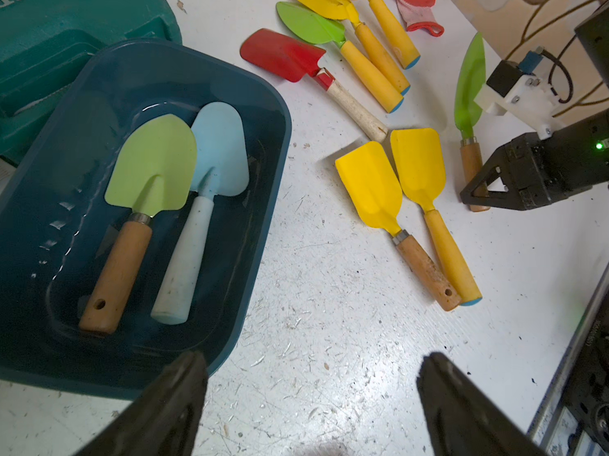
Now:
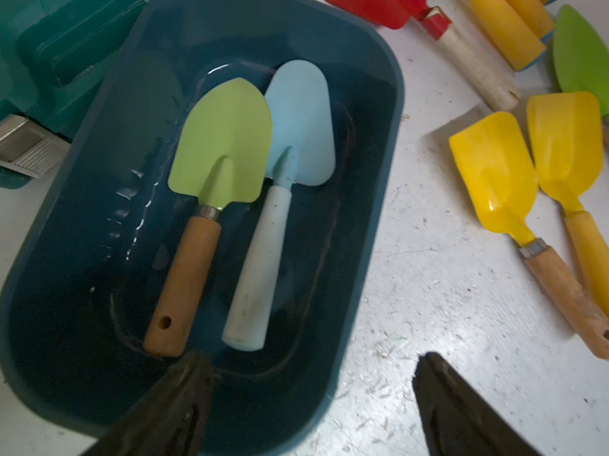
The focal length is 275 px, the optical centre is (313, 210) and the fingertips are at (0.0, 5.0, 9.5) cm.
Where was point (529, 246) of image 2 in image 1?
[397, 236]
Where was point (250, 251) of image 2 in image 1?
[177, 246]
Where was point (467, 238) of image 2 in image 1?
[355, 233]
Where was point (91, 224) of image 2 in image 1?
[32, 231]
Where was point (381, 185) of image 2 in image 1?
[274, 191]
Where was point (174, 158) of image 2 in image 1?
[111, 177]
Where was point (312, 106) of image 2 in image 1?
[230, 137]
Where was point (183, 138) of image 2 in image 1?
[120, 161]
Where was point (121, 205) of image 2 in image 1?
[61, 215]
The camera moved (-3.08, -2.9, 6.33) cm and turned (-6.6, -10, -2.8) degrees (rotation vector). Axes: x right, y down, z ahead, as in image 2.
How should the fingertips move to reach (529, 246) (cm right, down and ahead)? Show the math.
In image 1: (397, 236)
Lens distortion: small
With the camera's turn undone = (397, 236) rotated by (6.6, 10, 2.8) degrees = (452, 210)
Disparity in x = 452 - 529 = -77 px
Pixels from centre = 452 - 313 = 139 px
Depth = (focal length * move right - pixels from centre * move ahead) / disparity = (275 * (-3.08) - 139 * 6.33) / (-77) = (-847 - 879.87) / (-77) = -1726.87 / (-77) = 22.4 cm
Right of the camera: about 17.6 cm
Down from the camera: about 2.7 cm
From the fingertips = (right, down, depth) - fingertips = (17.6, 2.7, 22.4) - (0.0, 5.0, 9.5) = (17.6, -2.3, 12.9) cm
Between the fingers? no
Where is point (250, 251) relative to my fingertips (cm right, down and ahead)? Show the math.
In image 1: (177, 246)
Lens distortion: small
With the camera's turn undone = (177, 246) rotated by (6.6, 10, 2.8) degrees = (233, 208)
Disparity in y = 208 - 251 = -43 px
Pixels from centre = 208 - 210 = -2 px
Depth = (focal length * move down - pixels from centre * move ahead) / disparity = (275 * (-2.9) - (-2) * 6.33) / (-43) = (-797.5 - (-12.66)) / (-43) = -784.84 / (-43) = 18.3 cm
Right of the camera = (x - centre x) * depth / focal length = (250 - 313) * 18.3 / 275 = -4.2 cm
Down from the camera = (y - centre y) * depth / focal length = (251 - 210) * 18.3 / 275 = 2.7 cm
From the fingertips = (right, down, depth) - fingertips = (-4.2, 2.7, 18.3) - (0.0, 5.0, 9.5) = (-4.2, -2.3, 8.8) cm
Between the fingers? no
